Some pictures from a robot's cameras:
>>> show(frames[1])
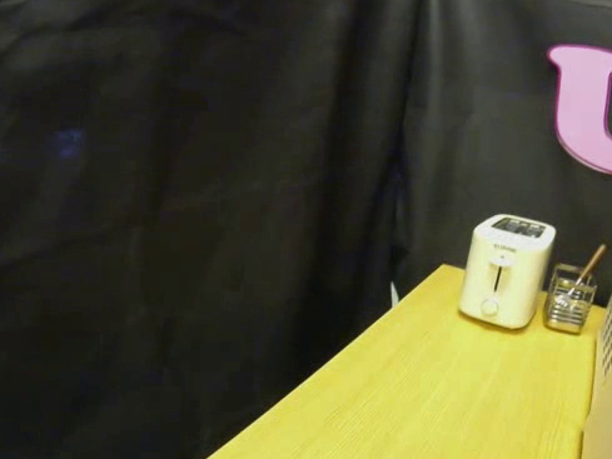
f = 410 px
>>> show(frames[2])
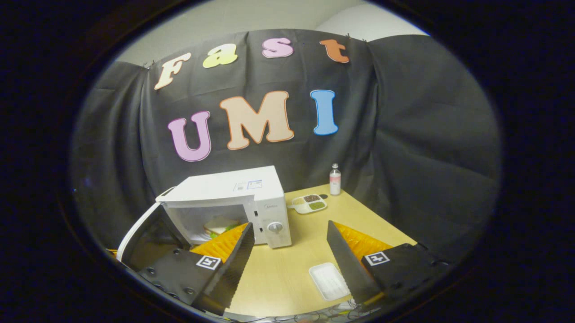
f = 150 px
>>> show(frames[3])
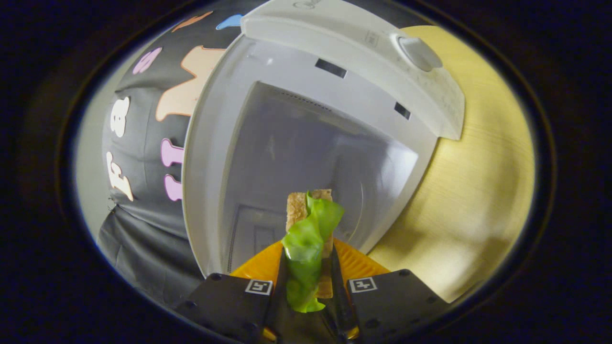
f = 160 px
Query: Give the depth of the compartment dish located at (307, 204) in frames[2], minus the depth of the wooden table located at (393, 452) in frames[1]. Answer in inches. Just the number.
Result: 15.5
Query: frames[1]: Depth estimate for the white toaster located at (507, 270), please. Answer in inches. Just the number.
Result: 21.0
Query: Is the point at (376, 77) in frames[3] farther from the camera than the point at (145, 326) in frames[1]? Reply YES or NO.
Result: NO
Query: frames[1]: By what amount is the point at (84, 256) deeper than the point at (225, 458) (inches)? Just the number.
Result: 2.1
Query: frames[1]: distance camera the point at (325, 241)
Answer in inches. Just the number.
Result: 29.0
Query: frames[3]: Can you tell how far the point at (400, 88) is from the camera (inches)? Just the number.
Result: 3.4
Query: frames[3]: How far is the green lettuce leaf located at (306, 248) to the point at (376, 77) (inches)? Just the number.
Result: 6.2
